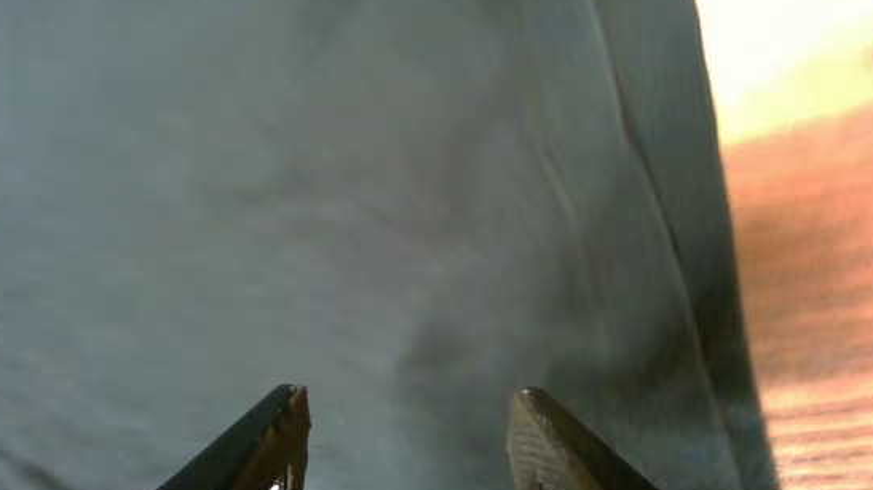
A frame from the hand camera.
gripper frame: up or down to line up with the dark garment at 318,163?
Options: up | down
up
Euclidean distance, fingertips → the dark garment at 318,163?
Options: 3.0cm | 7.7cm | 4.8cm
7.7cm
